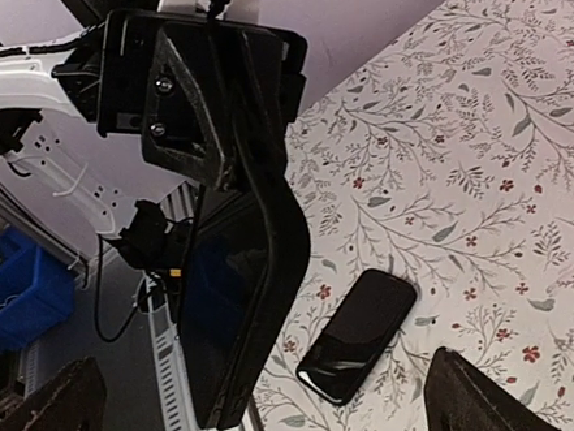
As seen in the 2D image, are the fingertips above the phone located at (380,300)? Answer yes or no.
no

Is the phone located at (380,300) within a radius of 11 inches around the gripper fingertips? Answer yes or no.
no

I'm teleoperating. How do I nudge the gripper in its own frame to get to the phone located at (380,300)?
right: 5.2 inches; down: 9.5 inches; forward: 11.0 inches

